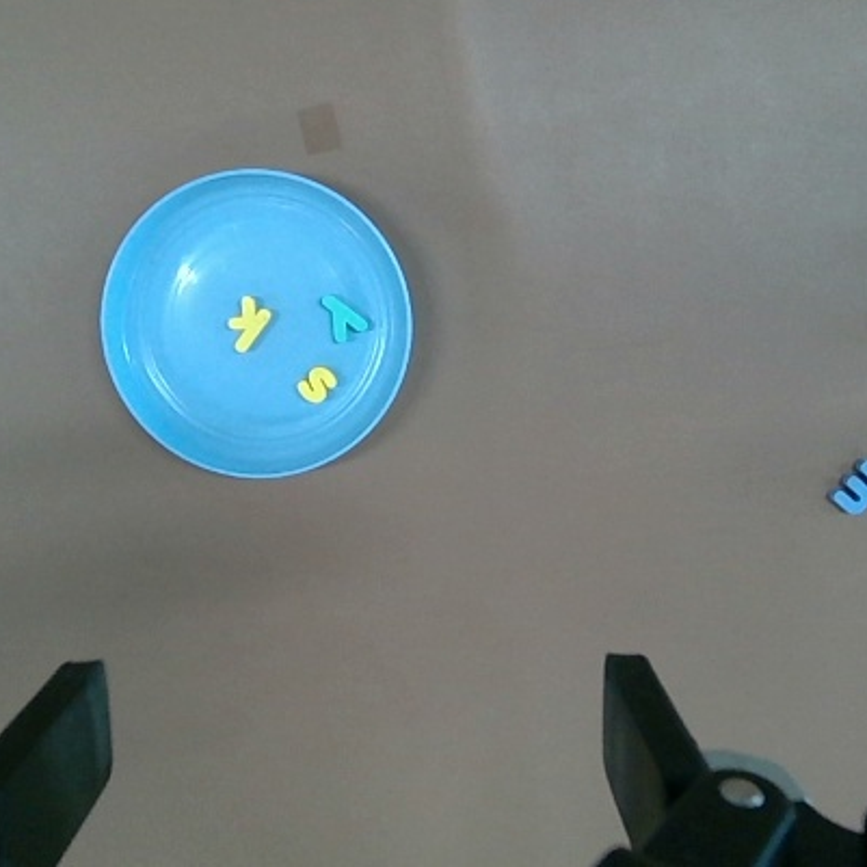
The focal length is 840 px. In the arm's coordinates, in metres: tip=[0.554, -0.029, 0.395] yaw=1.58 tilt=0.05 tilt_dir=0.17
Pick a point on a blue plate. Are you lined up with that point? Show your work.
Blue plate: pixel (269, 238)
Going straight down, the gripper lands at: (393, 375)
Offset right in the image ≈ -0.079 m
Offset up in the image ≈ 0.089 m
Image right, in the arm's axes = (cos(yaw), sin(yaw)) = (cos(1.58), sin(1.58)) = (-0.009, 1.000)
Image up, in the arm's axes = (-sin(yaw), cos(yaw)) = (-1.000, -0.009)
Move = offset right · image right + offset up · image up = -0.079 · (-0.009, 1.000) + 0.089 · (-1.000, -0.009) = (-0.088, -0.080) m
Goal = tip + move = (0.554, -0.029) + (-0.088, -0.080) = (0.466, -0.109) m
Length of the move = √((-0.088)² + (-0.080)²) = 0.119 m
Lined up (within 0.02 m)? 0.119 ≥ 0.02, so no
